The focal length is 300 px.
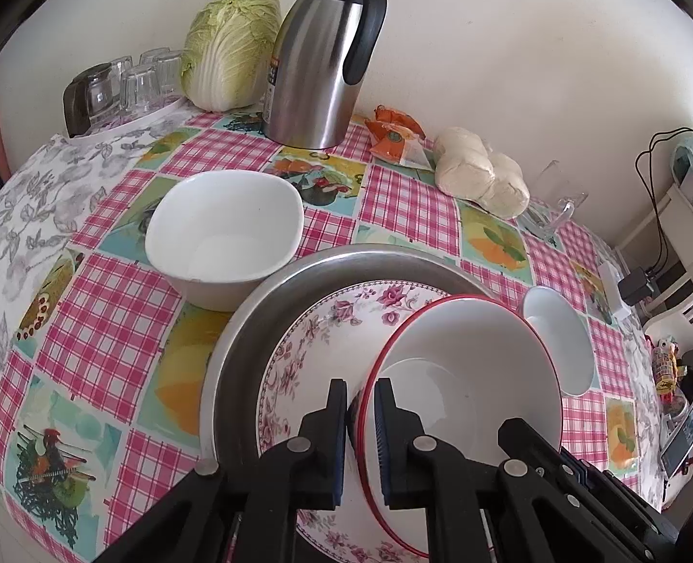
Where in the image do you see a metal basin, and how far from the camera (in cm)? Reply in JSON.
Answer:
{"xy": [243, 327], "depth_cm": 14.9}

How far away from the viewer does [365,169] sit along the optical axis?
37.3cm

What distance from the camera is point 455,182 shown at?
0.366 meters

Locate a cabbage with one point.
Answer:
(234, 47)

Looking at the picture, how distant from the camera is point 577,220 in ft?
1.856

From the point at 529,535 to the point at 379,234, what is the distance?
0.940 feet

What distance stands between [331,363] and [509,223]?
0.374 m

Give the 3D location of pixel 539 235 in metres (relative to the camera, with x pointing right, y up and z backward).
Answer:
(0.316, 0.085, -0.414)

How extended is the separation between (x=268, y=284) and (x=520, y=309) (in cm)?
20.5

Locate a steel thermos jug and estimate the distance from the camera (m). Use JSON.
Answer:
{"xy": [311, 76], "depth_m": 0.297}

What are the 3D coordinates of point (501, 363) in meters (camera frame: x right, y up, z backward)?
(0.084, -0.043, -0.140)

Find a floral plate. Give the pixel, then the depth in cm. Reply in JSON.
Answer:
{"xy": [311, 327], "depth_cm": 16.7}

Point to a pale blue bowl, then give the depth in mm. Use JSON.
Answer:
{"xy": [560, 337], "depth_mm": 251}

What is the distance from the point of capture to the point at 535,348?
0.408ft

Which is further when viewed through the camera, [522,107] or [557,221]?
[522,107]

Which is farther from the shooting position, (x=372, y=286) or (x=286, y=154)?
(x=286, y=154)

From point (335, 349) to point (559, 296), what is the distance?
245 mm

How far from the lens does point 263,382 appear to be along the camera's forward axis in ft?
0.440

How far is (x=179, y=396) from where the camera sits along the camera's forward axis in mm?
170

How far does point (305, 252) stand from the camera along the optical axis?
270 millimetres

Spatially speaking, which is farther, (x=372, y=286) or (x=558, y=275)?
(x=558, y=275)

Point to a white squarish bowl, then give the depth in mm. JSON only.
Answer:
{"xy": [224, 236], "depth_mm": 252}

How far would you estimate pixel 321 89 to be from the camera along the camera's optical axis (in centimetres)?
31.2
